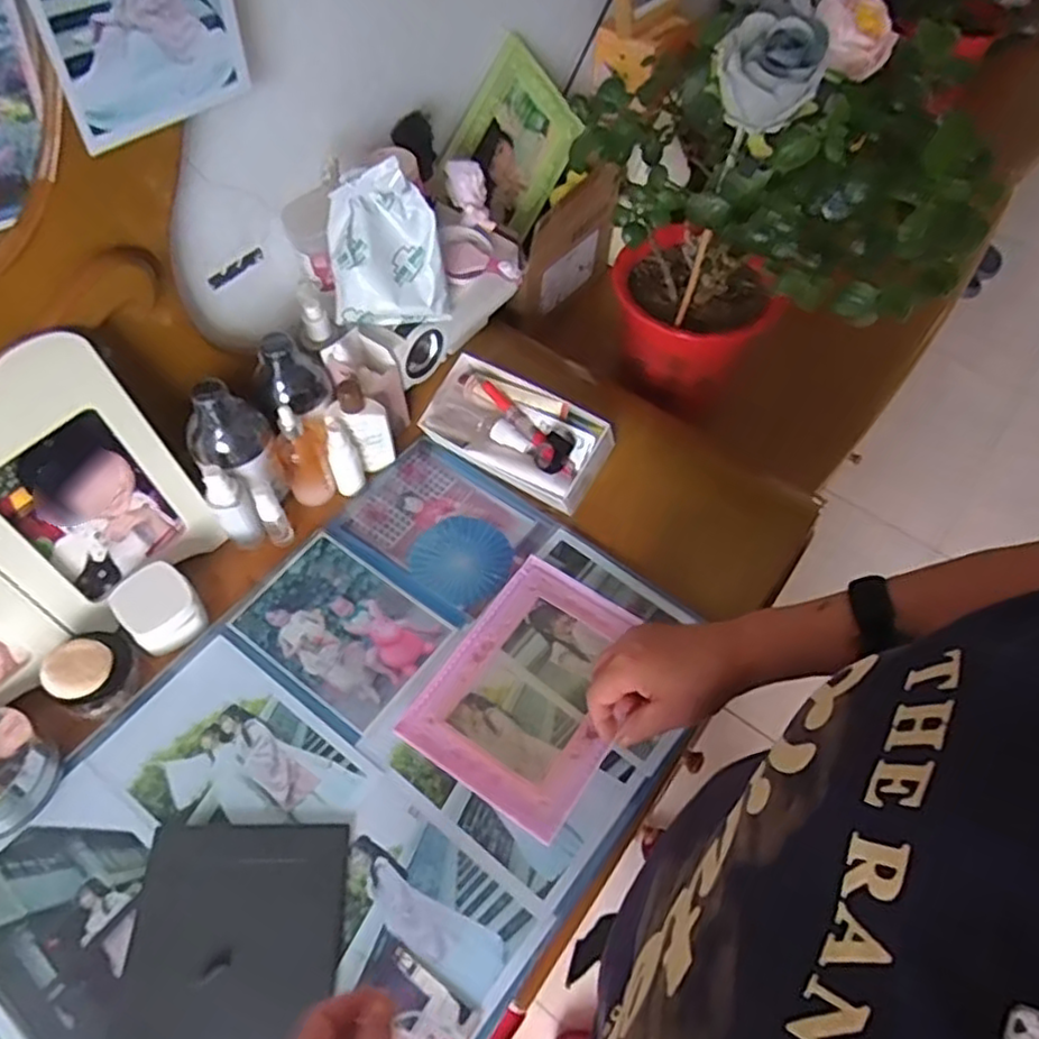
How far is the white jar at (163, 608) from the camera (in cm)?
66.1
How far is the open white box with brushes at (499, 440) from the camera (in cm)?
75.4
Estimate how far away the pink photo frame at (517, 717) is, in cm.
65.6
